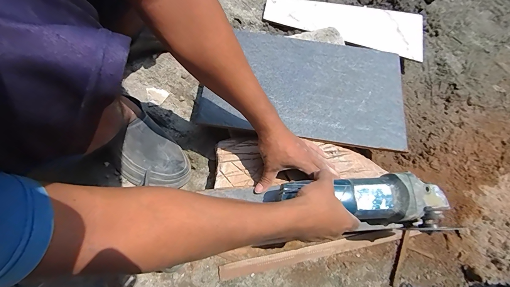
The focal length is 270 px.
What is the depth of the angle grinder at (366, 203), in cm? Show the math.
Edge pixels: (276, 200), (448, 200)
Physical size ≈ 27.1 cm
Size in pixels = 448 - 276 = 172 px
Distance from the camera = focal length × physical size / size in pixels = 270 × 27.1 / 172 = 42.5 cm
